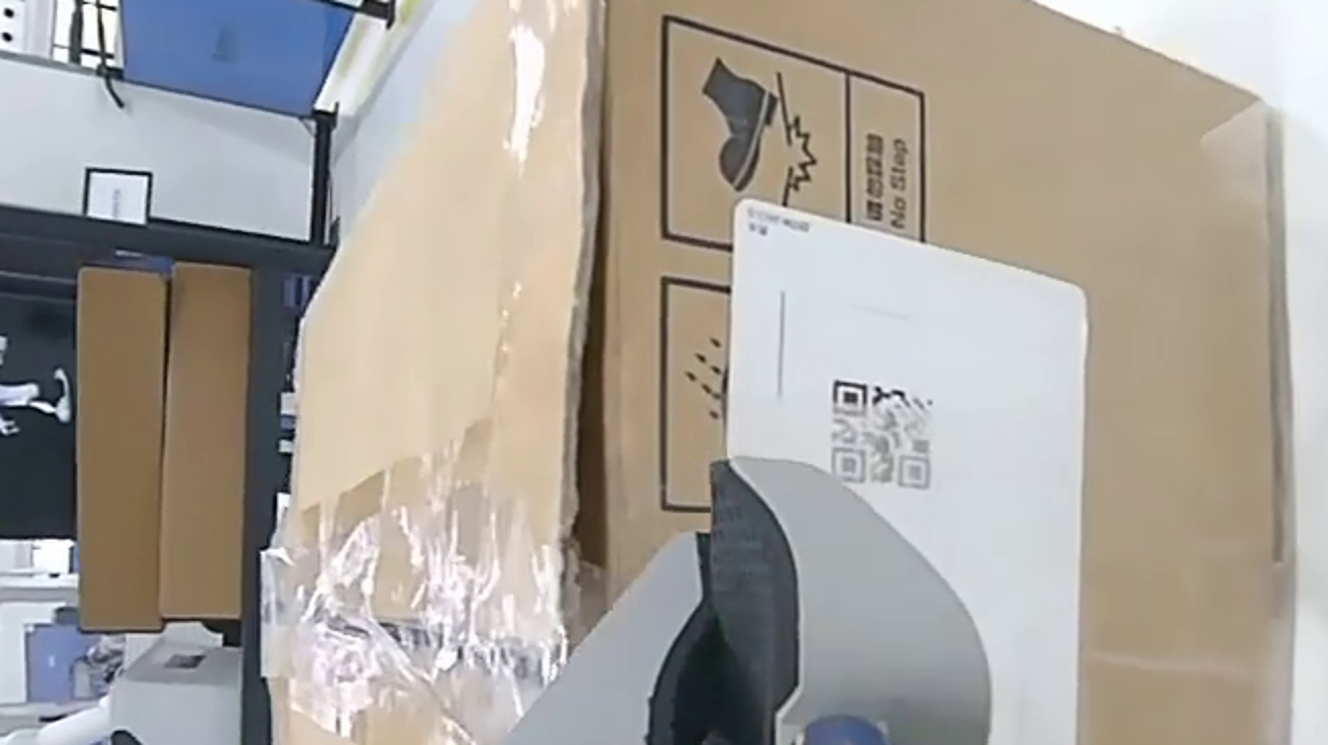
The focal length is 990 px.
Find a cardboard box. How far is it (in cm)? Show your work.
Pixel: (119, 304)
Edges: (114, 630), (124, 272)
Apparent size = √((124 − 114)² + (630 − 272)²) = 358 px
True size ≈ 27.9 cm
Distance from the camera = focal length × true size ÷ apparent size = 990 × 27.9 ÷ 358 = 77.2 cm
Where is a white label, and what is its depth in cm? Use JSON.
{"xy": [899, 365], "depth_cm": 16.6}
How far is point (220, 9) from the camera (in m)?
2.89
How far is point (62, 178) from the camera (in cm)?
300.7
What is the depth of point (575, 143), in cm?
14.0
